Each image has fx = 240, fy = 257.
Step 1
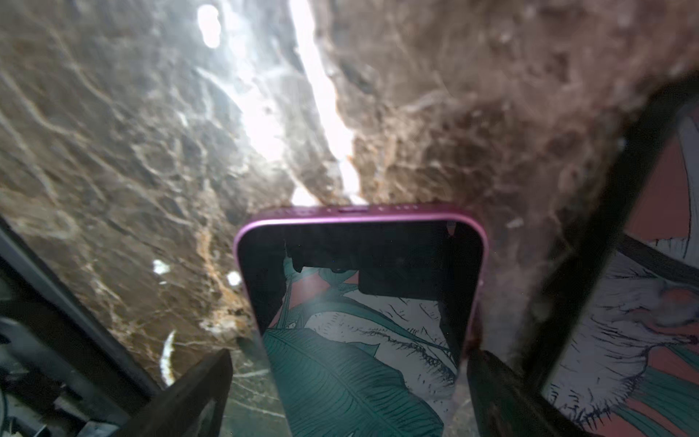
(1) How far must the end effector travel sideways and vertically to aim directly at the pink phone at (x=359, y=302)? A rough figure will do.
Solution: About 4 millimeters to the right and 30 millimeters up.
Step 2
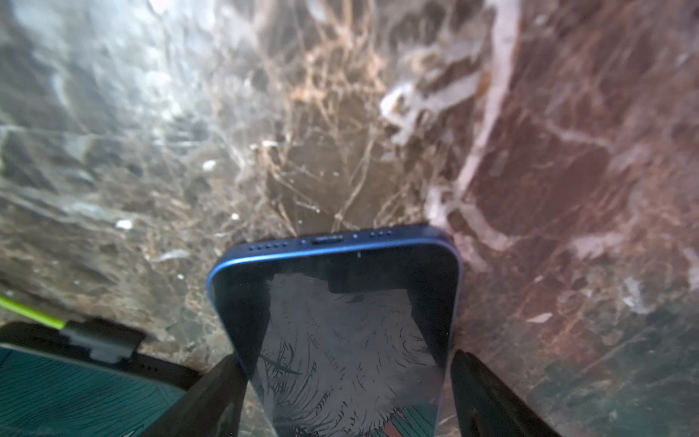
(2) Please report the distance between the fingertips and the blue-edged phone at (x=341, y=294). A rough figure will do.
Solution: My estimate: 40 millimeters.
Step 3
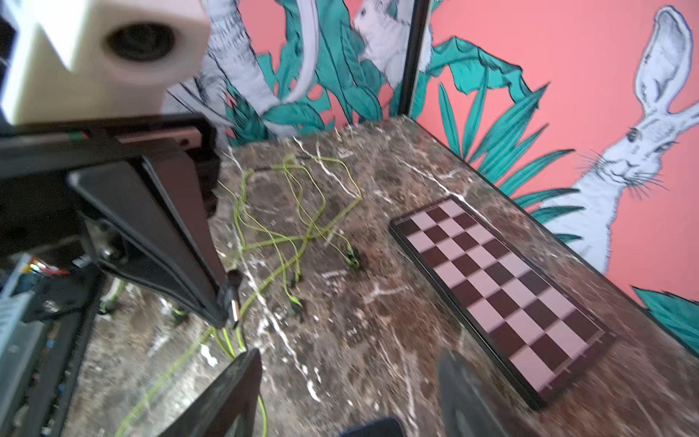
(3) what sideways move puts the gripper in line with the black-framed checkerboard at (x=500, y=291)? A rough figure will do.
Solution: Maybe 205 millimeters to the right.
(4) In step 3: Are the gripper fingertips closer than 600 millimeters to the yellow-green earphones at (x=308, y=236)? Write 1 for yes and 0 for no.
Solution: 1
